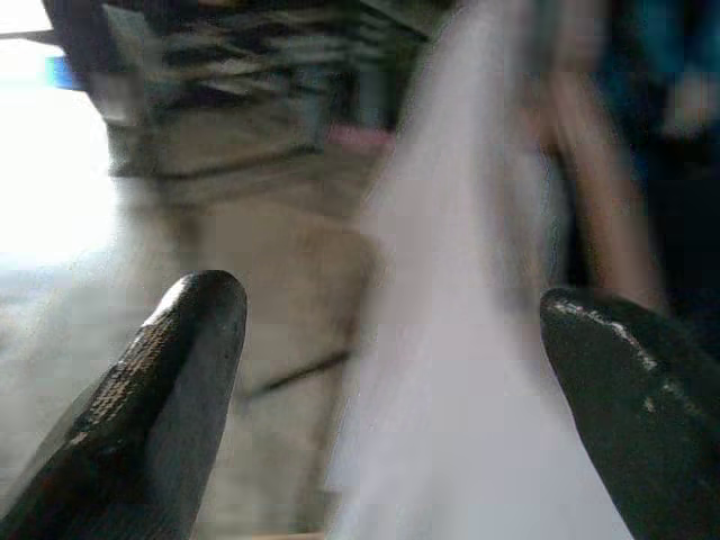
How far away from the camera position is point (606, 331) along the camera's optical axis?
0.257 feet

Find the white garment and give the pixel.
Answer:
(450, 336)

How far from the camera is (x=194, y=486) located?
0.073 m

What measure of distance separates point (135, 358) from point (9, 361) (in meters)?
1.094

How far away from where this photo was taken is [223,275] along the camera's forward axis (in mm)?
98

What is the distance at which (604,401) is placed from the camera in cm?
7.8

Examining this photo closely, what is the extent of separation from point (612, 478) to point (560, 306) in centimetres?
3.3

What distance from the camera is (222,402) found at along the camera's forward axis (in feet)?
0.290

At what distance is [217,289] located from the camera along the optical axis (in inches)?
3.55

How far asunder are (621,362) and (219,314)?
69 mm

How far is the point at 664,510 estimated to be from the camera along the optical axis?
0.065 m

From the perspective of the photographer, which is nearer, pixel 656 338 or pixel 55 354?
pixel 656 338

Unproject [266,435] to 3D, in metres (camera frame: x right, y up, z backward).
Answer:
(-0.189, -0.323, -0.887)

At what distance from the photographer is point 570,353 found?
0.090 metres

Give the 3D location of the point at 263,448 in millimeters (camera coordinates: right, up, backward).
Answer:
(-191, -342, -874)

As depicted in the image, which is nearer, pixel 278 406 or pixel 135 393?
pixel 135 393

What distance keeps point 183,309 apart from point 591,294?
77 millimetres

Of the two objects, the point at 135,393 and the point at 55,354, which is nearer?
the point at 135,393
